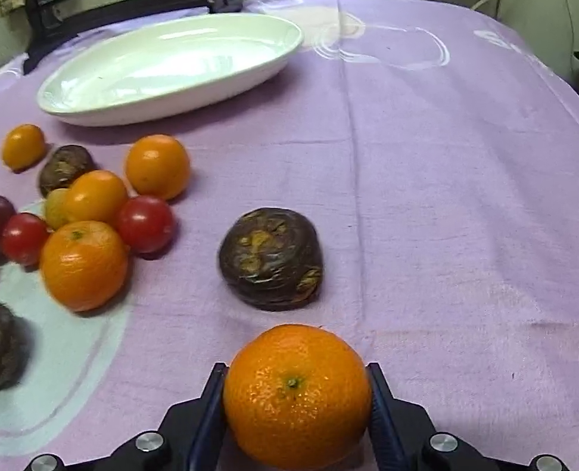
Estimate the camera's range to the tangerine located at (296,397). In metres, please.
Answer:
0.086 m.
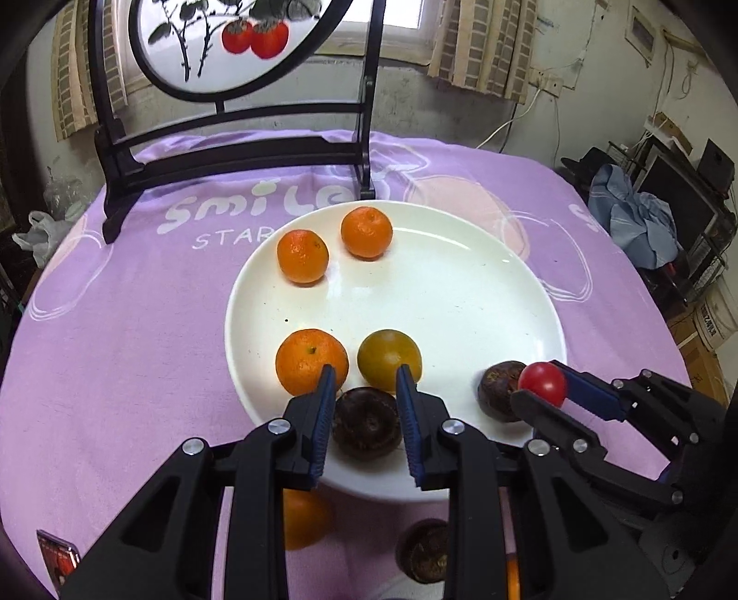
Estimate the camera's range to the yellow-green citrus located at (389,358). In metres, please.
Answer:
0.161 m.
